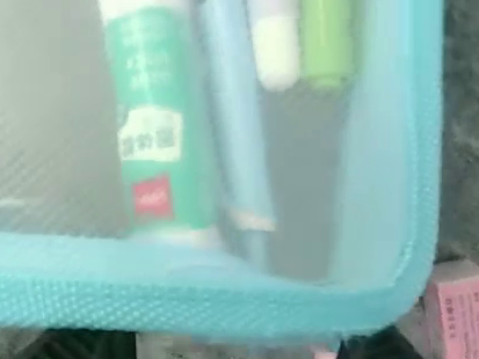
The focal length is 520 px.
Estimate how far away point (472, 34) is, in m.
0.157
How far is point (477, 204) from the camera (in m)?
0.168
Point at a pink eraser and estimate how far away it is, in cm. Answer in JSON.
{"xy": [465, 337], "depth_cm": 16.3}
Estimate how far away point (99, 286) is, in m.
0.107
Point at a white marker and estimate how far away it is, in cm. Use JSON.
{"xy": [270, 13], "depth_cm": 14.4}
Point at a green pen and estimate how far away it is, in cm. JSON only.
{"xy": [326, 13], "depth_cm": 14.4}
